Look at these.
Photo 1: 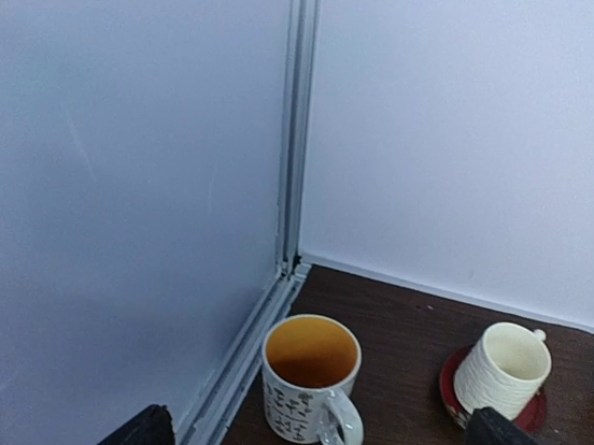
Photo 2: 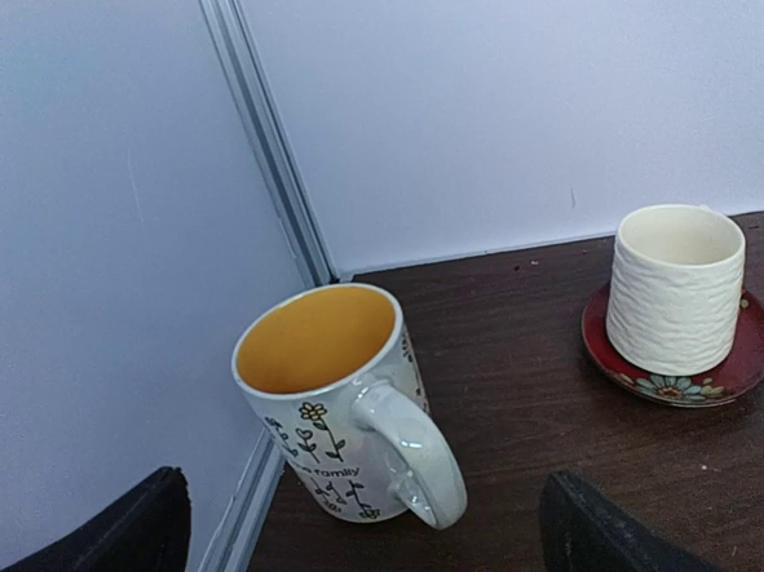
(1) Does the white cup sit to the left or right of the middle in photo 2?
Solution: right
